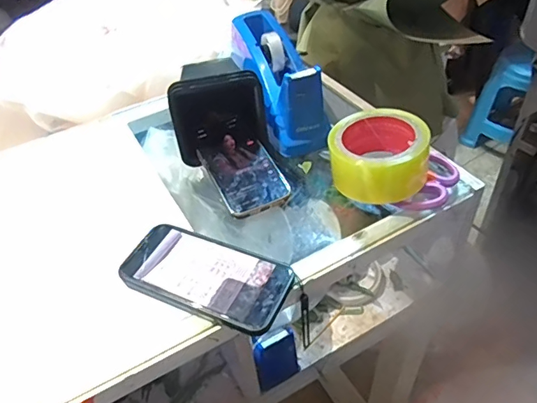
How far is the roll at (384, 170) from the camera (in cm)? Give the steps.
Opposite edges: (327, 146), (430, 146)
Actual span across the view ≈ 11.0 cm
Span in pixels = 430 − 327 = 103 px
Focal length ≈ 460 px
Depth = focal length × actual span / span in pixels = 460 × 11.0 / 103 = 49.1 cm
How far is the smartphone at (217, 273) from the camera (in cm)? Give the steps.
Opposite edges: (131, 252), (281, 307)
Actual span across the view ≈ 15.2 cm
Span in pixels = √((281 − 131)² + (307 − 252)²) = 160 px
Depth = focal length × actual span / span in pixels = 460 × 15.2 / 160 = 43.7 cm
